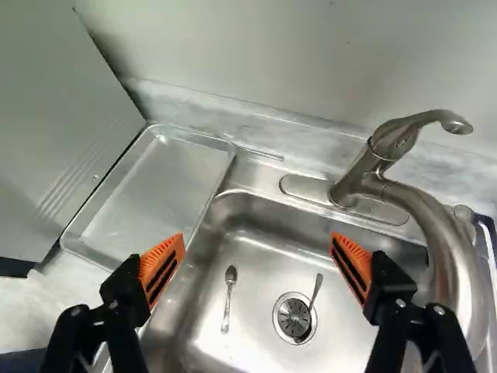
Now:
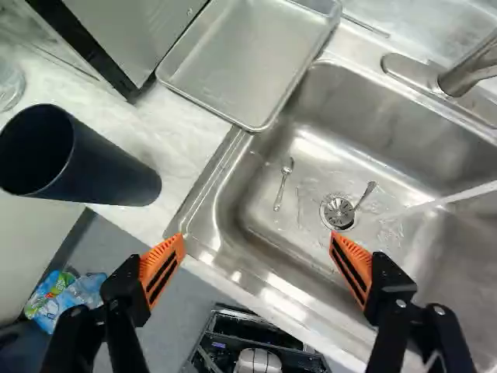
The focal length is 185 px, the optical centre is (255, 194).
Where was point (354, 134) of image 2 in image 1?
[285, 234]
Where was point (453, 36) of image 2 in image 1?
[334, 153]
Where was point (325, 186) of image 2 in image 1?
[273, 288]
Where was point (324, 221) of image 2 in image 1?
[280, 332]
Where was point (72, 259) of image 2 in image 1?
out of view
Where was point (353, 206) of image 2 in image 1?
[308, 305]
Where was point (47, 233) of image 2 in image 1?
out of view
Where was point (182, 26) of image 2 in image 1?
[88, 190]
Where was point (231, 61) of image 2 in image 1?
[140, 208]
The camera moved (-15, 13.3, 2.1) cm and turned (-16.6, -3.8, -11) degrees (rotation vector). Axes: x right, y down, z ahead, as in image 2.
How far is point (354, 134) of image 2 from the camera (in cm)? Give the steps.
Match in image 1: (285, 234)
Lens distortion: small
Without the rotation = (285, 234) rotated by (16.6, 3.8, 11) degrees = (294, 186)
Parallax in x = 294 - 354 = -60 px
Pixels from centre = 294 - 255 = 39 px
Depth = (focal length · move right - pixels from centre · move ahead) / parallax = (185 · (-15) - 39 · 2.1) / (-60) = (-2775 - 81.9) / (-60) = -2856.9 / (-60) = 47.6 cm
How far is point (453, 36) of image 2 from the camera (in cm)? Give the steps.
Match in image 1: (334, 153)
Lens distortion: too large to triangulate
Estimated depth ≈ 31.5 cm
